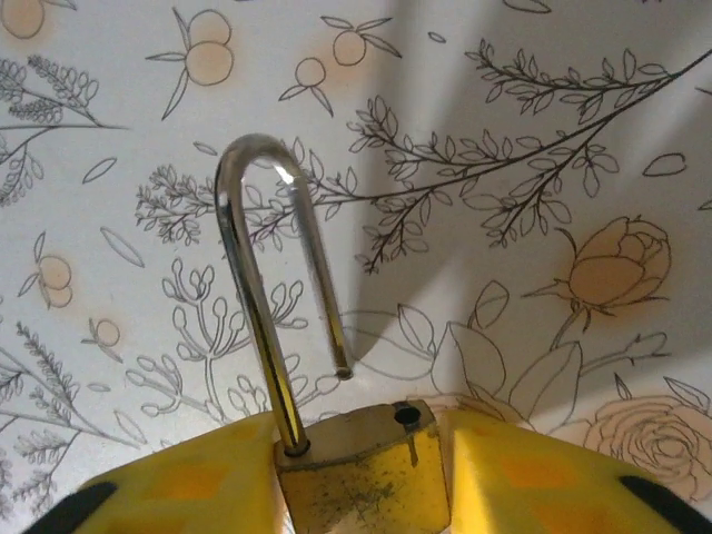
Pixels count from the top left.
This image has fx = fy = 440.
the spot at (136, 417) depth (from camera) (millimeters) ... 112
the spot at (535, 50) camera depth (millimeters) ... 79
3D dist the spot at (535, 50) to the spot at (483, 317) (millimeters) ... 52
